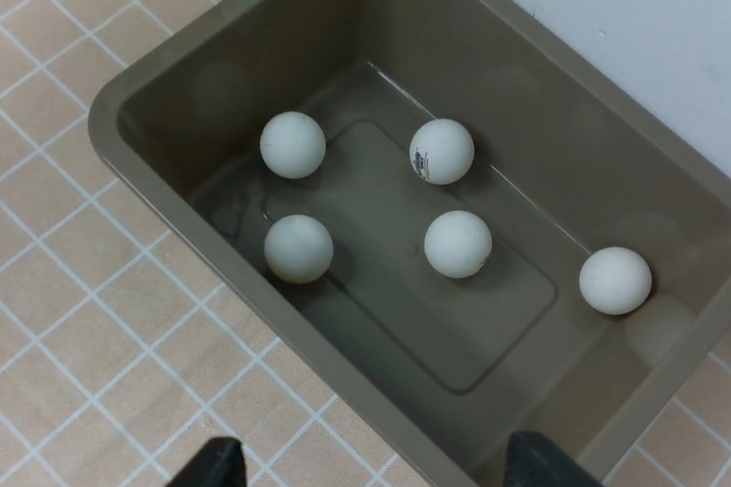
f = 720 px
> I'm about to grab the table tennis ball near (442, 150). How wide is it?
approx. 4.0 centimeters
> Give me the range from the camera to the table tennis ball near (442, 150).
approx. 44.3 centimeters
